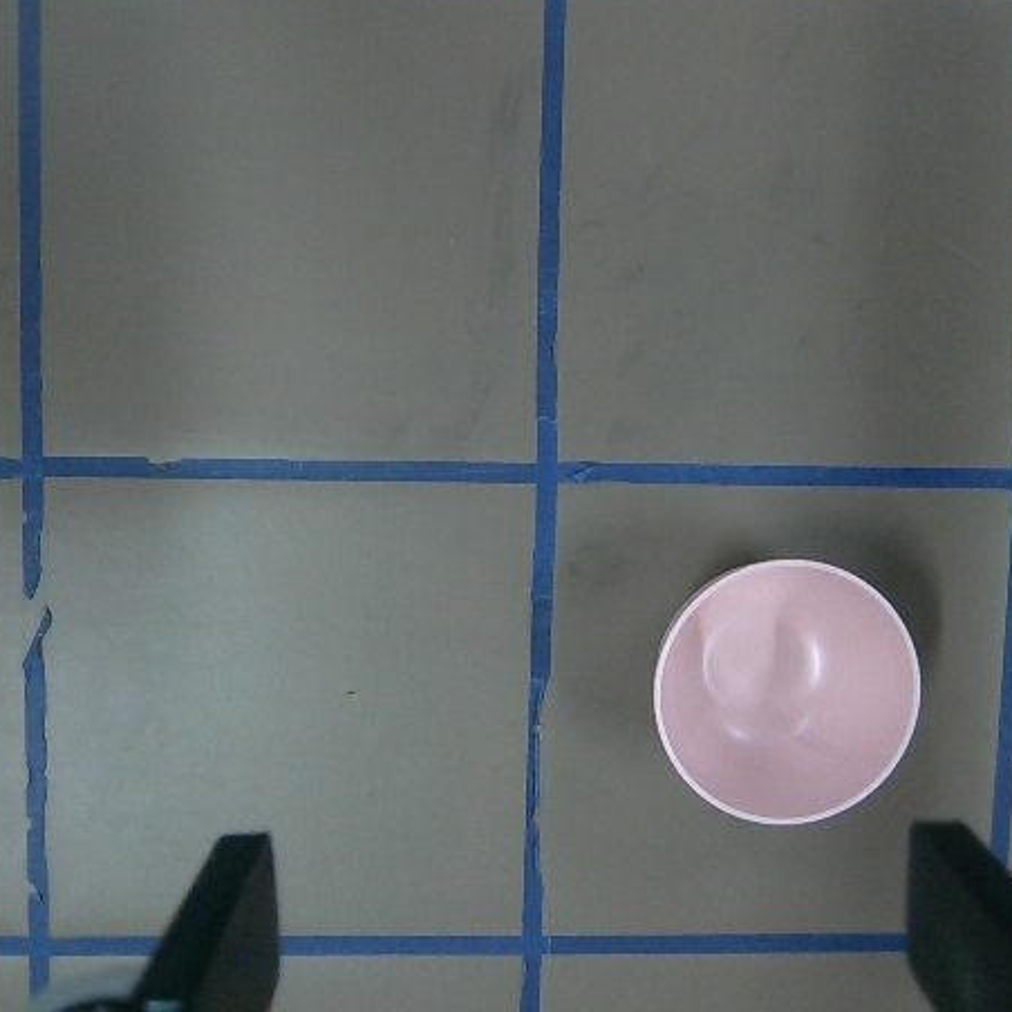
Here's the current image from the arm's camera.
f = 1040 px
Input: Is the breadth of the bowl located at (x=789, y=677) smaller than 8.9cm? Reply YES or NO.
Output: NO
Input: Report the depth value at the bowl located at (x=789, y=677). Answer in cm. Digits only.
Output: 50.9
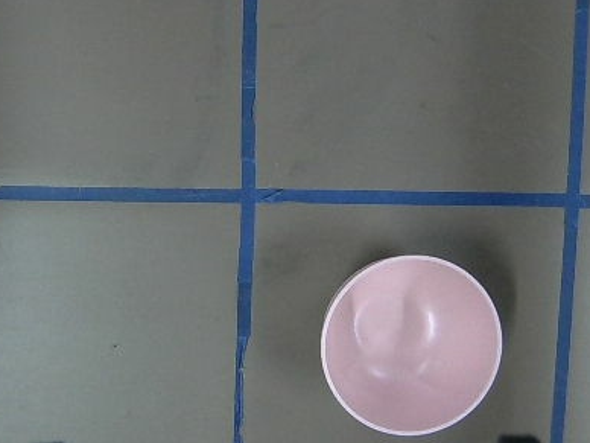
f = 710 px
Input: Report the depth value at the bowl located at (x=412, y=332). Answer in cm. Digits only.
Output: 50.9
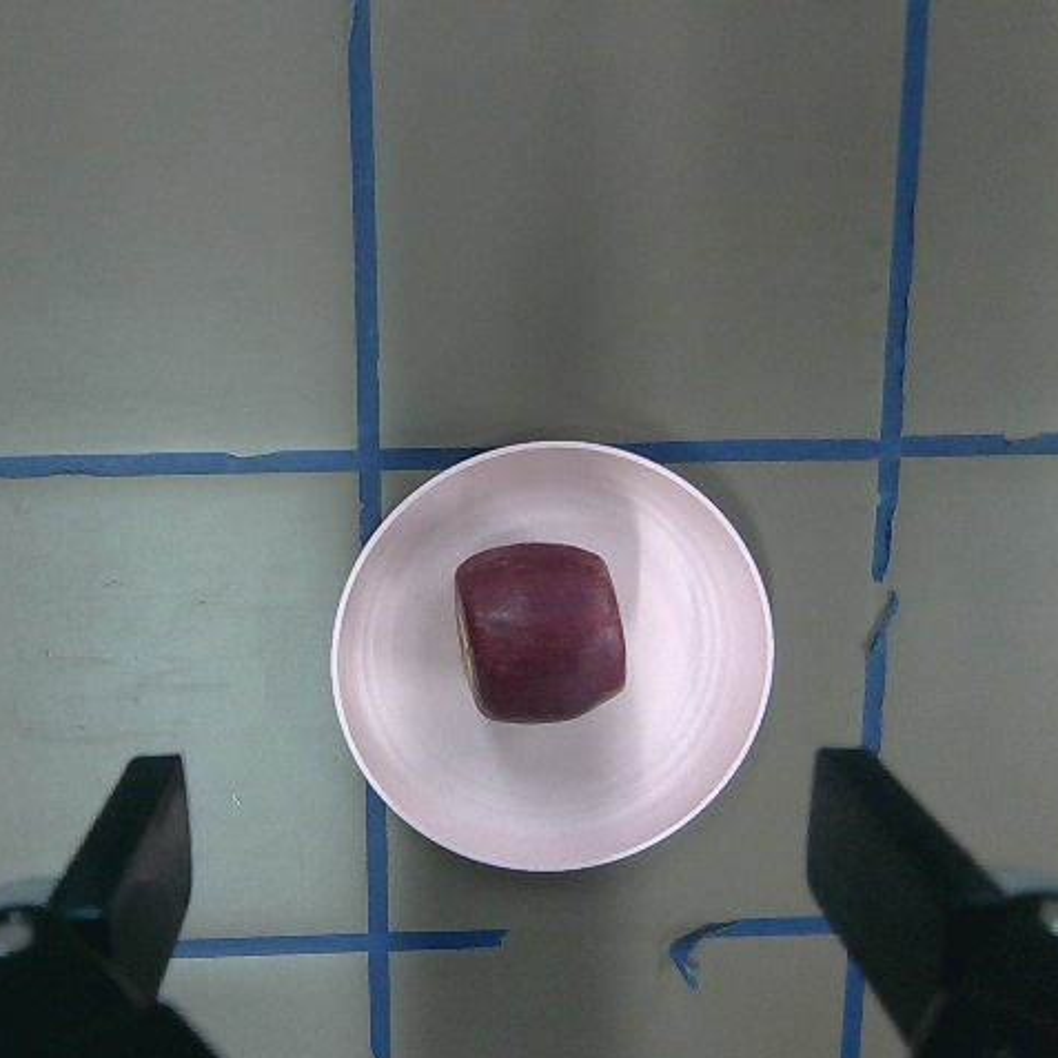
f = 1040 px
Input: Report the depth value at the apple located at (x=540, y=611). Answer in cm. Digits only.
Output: 40.6
